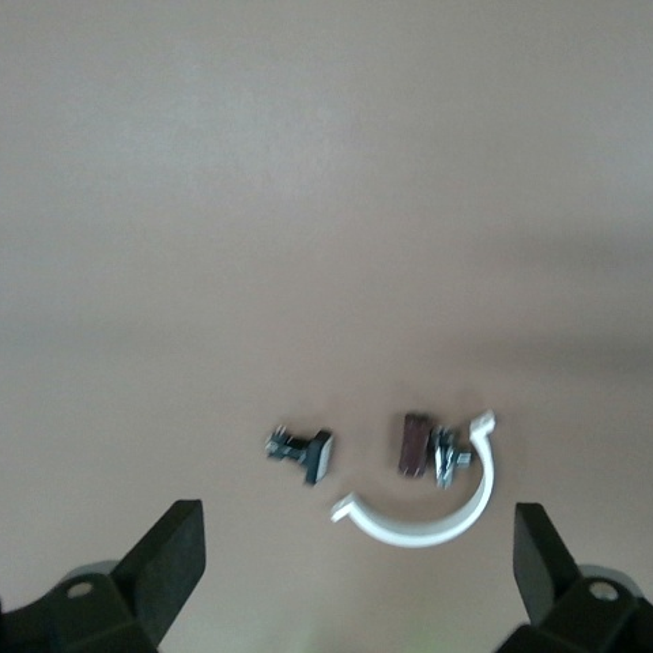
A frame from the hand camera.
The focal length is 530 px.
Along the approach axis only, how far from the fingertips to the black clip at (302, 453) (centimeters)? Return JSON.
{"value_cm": 36.9}
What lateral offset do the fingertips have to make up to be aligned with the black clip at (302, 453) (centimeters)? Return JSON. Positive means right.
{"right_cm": -8.2}
